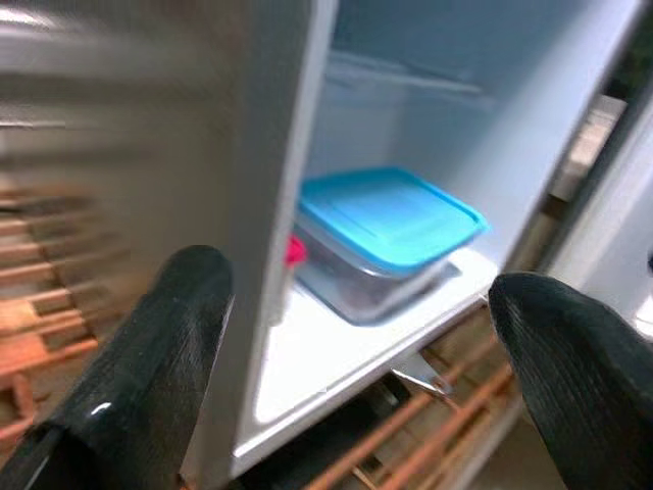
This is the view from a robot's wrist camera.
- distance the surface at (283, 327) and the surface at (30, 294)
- 8.0 inches
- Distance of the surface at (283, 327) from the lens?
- 12.6 inches
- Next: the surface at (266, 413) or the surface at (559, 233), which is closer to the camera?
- the surface at (266, 413)
